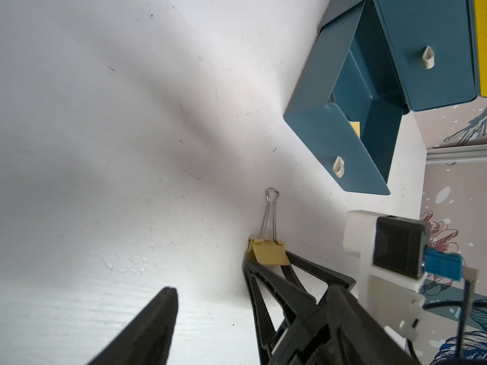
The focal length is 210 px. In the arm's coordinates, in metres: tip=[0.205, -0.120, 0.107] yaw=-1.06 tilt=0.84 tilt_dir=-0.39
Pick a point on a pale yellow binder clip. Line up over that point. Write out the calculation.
Pale yellow binder clip: at (266, 251)
Going straight down, the gripper lands at: (175, 245)
Offset right in the picture ≈ 0.090 m
Offset up in the picture ≈ -0.021 m
Picture right, in the arm's axes = (cos(yaw), sin(yaw)) = (cos(-1.06), sin(-1.06)) = (0.489, -0.872)
Picture up, in the arm's axes = (-sin(yaw), cos(yaw)) = (0.872, 0.489)
Move = offset right × picture right + offset up × picture up = 0.090 × (0.489, -0.872) + (-0.021) × (0.872, 0.489) = (0.026, -0.089) m
New position = tip + move = (0.205, -0.120) + (0.026, -0.089) = (0.231, -0.209) m
Length of the move = √(0.026² + (-0.089)²) = 0.093 m
Lined up before moving (within 0.02 m)? 0.093 ≥ 0.02, so no
